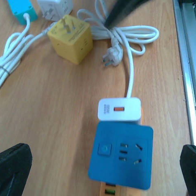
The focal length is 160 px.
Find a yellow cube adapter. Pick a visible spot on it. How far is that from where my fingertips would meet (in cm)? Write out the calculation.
Where the fingertips would meet: at (105, 153), depth ~ 9.5 cm
Yellow cube adapter: at (70, 38), depth ~ 28.0 cm
Forward = object depth - fingertip depth = 28.0 - 9.5 = 18.5 cm
Right of the fingertips ~ -6.1 cm
Down from the fingertips ~ -13.5 cm
Distance = sqrt(forward**2 + right**2 + down**2) = sqrt(18.5**2 + (-6.1)**2 + (-13.5)**2) = 23.7 cm
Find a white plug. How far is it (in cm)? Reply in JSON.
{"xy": [119, 109], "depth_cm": 18.5}
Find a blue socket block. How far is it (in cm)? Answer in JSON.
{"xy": [121, 157], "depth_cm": 15.4}
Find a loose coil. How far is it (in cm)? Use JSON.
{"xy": [134, 34], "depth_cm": 31.4}
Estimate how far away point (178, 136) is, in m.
0.244
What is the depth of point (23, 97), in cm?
30.5
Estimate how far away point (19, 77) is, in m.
0.328
